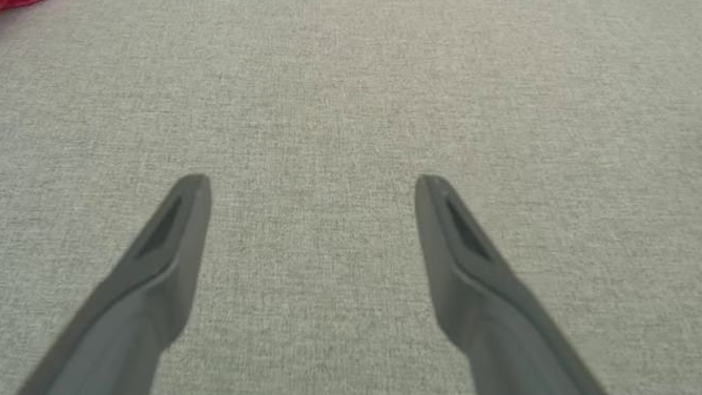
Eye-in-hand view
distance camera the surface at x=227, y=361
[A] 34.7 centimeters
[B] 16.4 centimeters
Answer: B
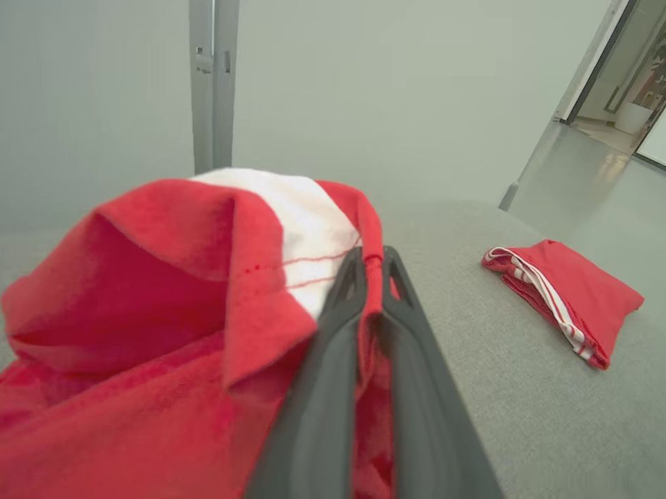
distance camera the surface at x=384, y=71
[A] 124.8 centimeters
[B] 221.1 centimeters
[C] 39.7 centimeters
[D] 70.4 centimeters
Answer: D
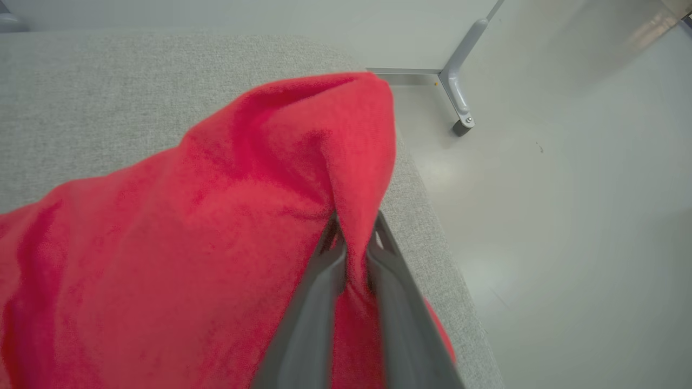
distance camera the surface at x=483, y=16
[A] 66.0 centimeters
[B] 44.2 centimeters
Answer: A
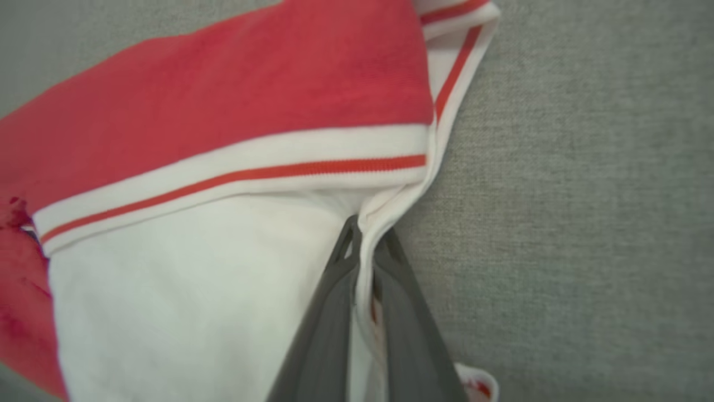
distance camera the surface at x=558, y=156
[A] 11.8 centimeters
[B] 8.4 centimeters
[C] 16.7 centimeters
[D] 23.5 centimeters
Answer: B
